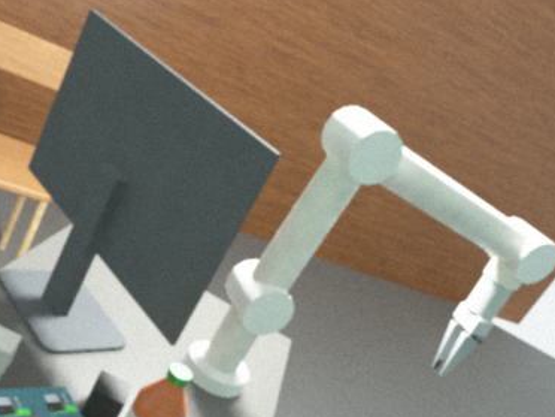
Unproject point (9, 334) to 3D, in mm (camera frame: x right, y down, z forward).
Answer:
(-384, 179, 903)

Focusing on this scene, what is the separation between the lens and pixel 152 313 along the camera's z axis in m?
0.954

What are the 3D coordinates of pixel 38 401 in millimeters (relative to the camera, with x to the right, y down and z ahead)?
(-332, 266, 870)

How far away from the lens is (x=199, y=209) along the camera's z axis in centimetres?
91.6

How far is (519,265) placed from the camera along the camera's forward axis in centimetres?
126.6

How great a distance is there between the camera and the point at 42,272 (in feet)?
3.834

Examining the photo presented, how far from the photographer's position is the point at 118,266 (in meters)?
1.014

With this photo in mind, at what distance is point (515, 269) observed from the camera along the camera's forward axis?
1.276m

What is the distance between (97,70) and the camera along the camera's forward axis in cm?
109.8

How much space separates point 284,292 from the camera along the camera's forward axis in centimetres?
108.5

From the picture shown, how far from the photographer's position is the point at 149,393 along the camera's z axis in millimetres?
800
